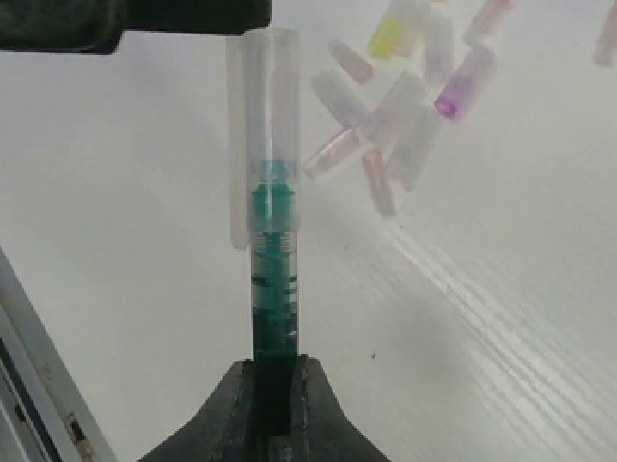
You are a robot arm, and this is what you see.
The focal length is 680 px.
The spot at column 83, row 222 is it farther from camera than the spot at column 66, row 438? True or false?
True.
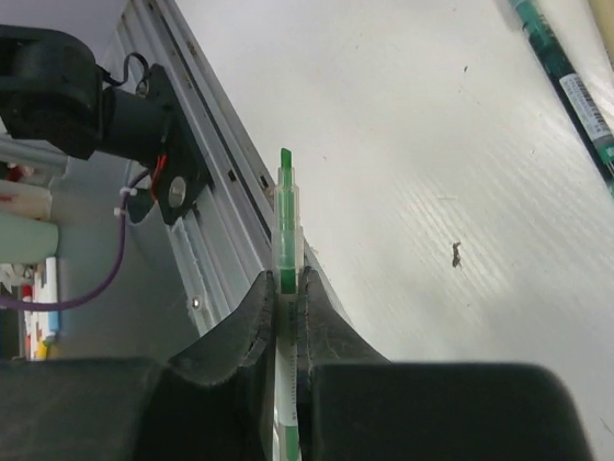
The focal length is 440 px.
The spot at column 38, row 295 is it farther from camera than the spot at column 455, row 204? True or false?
True.
